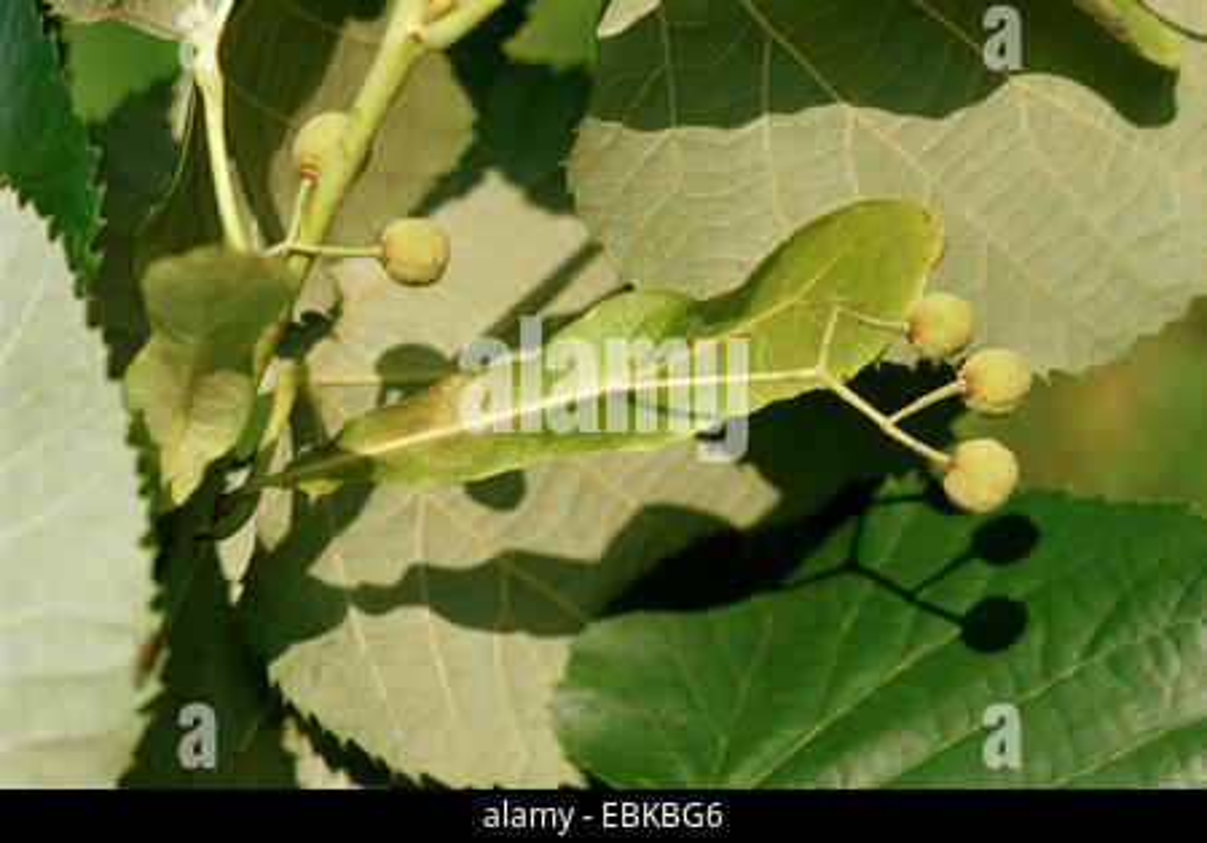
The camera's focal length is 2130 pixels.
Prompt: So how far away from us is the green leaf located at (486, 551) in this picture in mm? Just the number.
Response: 248

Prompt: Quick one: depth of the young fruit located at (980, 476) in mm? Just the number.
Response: 201

